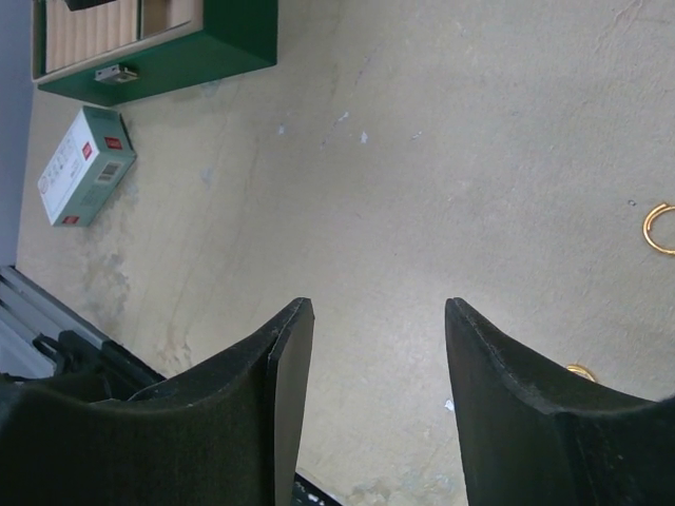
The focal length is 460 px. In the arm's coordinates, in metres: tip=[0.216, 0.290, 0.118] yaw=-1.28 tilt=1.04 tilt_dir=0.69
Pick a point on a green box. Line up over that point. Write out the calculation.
Green box: at (220, 46)
Going straight down, the gripper lands at: (495, 293)
Error right in the picture ≈ -0.164 m
Error up in the picture ≈ 0.158 m
Picture right, in the arm's axes = (cos(yaw), sin(yaw)) = (cos(-1.28), sin(-1.28)) = (0.287, -0.958)
Picture up, in the arm's axes = (-sin(yaw), cos(yaw)) = (0.958, 0.287)
Move = error right · picture right + error up · picture up = -0.164 · (0.287, -0.958) + 0.158 · (0.958, 0.287) = (0.104, 0.202) m
Target = tip + move = (0.216, 0.290) + (0.104, 0.202) = (0.320, 0.492) m
Distance to move = √(0.104² + 0.202²) = 0.227 m
Lined up before moving (within 0.02 m)? 0.227 ≥ 0.02, so no
